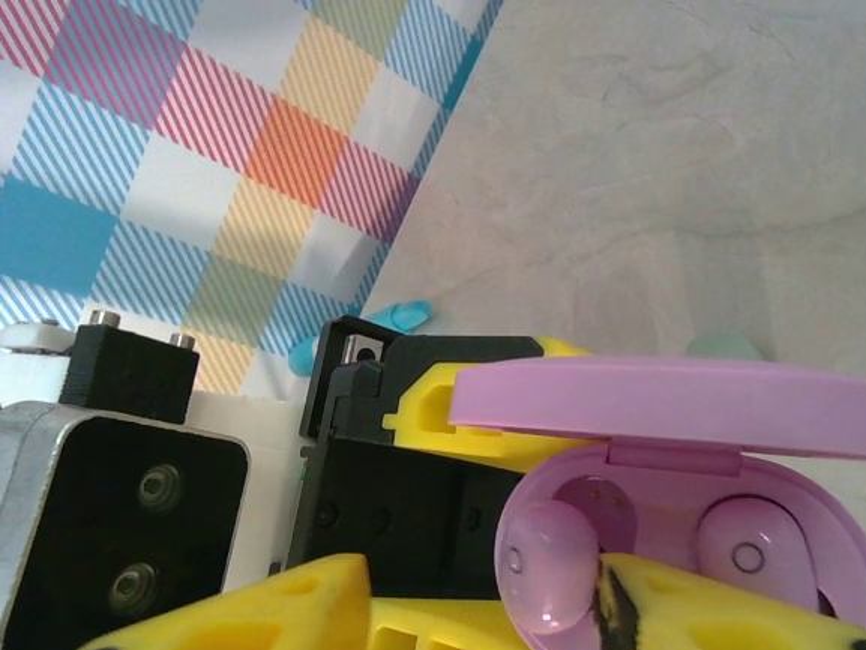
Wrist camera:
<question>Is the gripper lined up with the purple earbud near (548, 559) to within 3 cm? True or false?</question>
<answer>True</answer>
